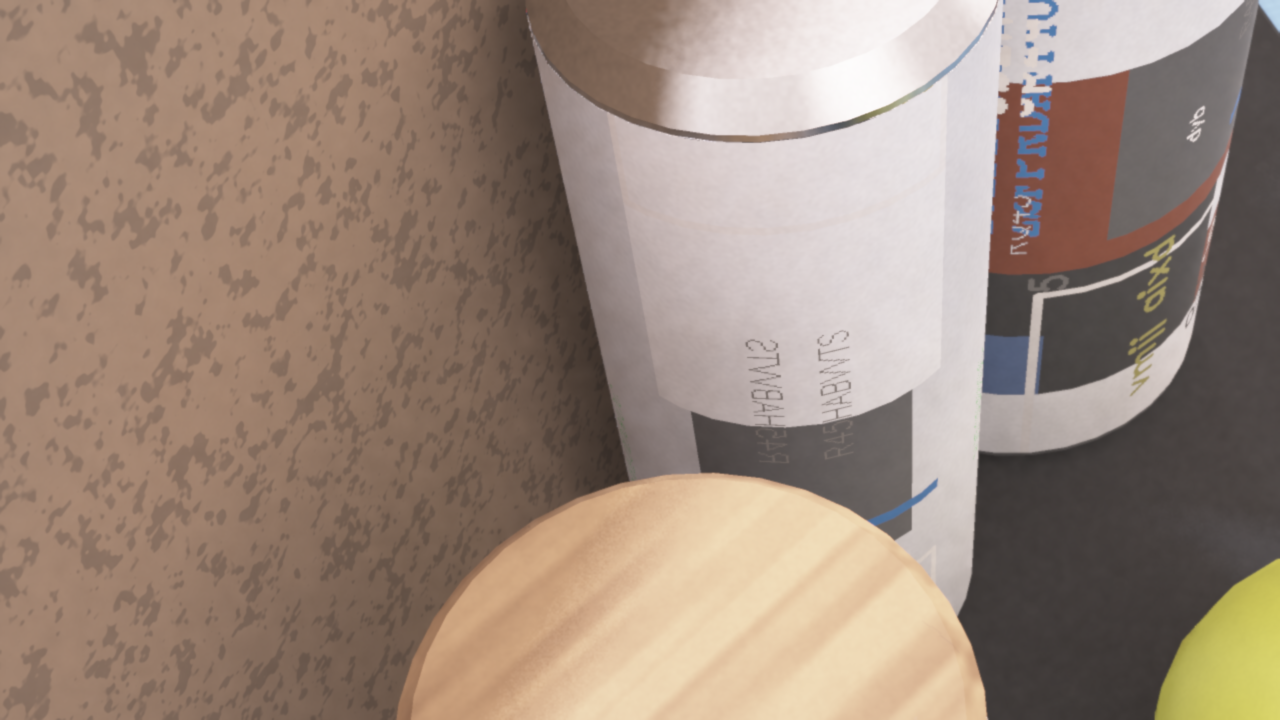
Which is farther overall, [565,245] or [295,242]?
[565,245]

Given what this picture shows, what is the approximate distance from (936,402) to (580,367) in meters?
0.060

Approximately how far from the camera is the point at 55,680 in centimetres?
17.3

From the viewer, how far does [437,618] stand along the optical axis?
7.09 inches

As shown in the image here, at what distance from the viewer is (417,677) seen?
175 mm

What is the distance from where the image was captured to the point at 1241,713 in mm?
224

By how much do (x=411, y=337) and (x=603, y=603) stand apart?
0.053 meters

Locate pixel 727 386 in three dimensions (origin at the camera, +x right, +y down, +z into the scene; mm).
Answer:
(11, 3, 217)

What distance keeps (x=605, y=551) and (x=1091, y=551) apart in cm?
13.9

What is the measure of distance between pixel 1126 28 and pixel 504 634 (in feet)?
0.379

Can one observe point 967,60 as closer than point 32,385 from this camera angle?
No

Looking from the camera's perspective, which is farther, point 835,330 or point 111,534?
point 835,330

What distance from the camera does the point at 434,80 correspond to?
203 mm

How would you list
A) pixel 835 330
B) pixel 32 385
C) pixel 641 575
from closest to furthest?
1. pixel 32 385
2. pixel 641 575
3. pixel 835 330

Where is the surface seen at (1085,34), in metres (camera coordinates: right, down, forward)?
(0.057, -0.042, 0.229)

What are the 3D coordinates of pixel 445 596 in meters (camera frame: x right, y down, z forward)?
(-0.027, 0.033, 0.247)

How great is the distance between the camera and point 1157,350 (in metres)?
0.293

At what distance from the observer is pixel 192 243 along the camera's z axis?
0.172 meters

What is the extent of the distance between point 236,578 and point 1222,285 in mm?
202

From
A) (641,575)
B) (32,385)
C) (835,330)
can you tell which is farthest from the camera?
(835,330)

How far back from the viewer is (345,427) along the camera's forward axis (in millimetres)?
208

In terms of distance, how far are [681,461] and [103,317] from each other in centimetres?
9.3

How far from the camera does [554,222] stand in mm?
243
